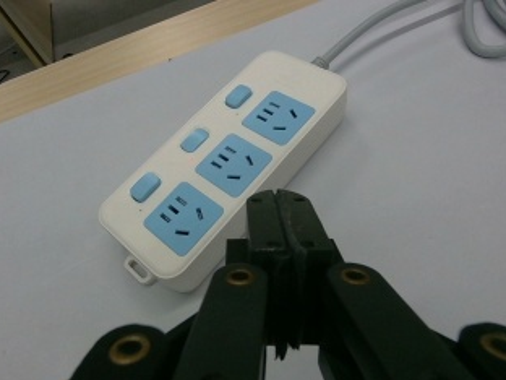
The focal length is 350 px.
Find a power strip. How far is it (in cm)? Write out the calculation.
Location: (227, 163)
Endpoints: (126, 267), (323, 70)
Size in pixels = √((323 - 126)² + (267 - 70)²) = 279 px
Physical size ≈ 17.5 cm
Depth = focal length · physical size / size in pixels = 350 · 17.5 / 279 = 22.0 cm
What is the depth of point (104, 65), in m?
0.359
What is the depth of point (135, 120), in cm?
27.9
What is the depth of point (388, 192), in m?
0.212
